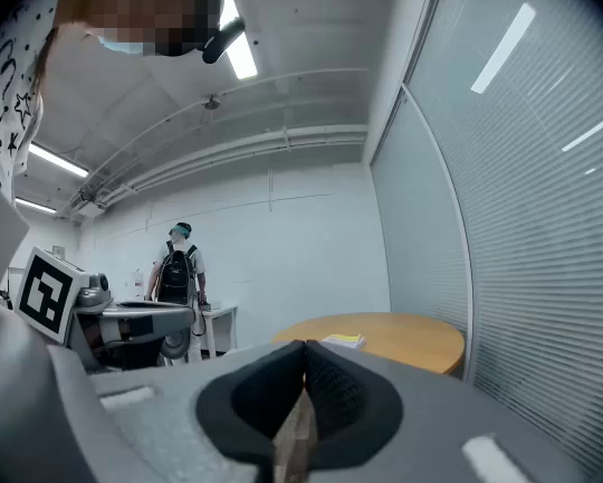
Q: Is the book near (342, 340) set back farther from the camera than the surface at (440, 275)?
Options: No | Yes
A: No
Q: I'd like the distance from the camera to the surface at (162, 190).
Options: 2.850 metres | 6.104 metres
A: 2.850 metres
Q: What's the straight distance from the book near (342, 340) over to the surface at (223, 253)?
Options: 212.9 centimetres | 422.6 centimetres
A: 212.9 centimetres
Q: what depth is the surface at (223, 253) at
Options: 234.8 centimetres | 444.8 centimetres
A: 234.8 centimetres
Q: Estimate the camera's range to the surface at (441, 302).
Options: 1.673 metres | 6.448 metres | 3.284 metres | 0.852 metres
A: 0.852 metres
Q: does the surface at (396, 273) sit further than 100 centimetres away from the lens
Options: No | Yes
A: Yes
